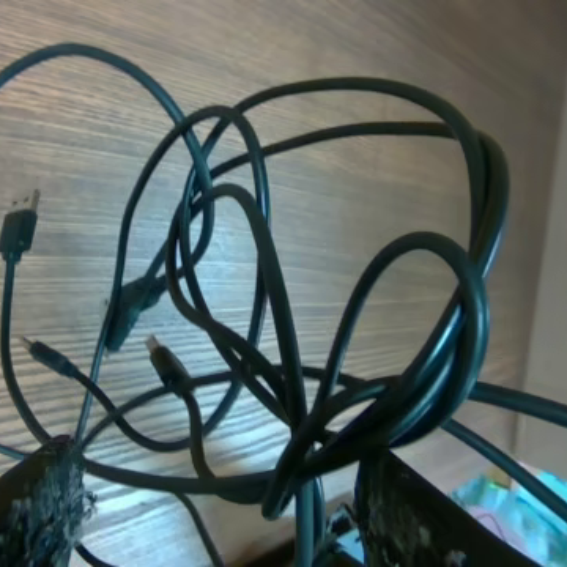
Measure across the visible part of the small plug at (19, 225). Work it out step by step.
Actual size ≈ 3.7 cm
Edge pixels: (11, 260), (26, 195)
Size in the image = √((26 - 11)² + (260 - 195)²) = 67 px
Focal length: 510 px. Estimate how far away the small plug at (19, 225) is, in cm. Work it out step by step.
Depth = focal length × actual size / size in the image = 510 × 3.7 / 67 = 28.2 cm
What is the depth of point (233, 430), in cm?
41.3
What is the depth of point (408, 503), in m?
0.071
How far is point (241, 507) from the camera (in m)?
0.433
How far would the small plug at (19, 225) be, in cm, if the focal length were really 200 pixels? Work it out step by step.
Depth = focal length × actual size / size in the image = 200 × 3.7 / 67 = 11.0 cm
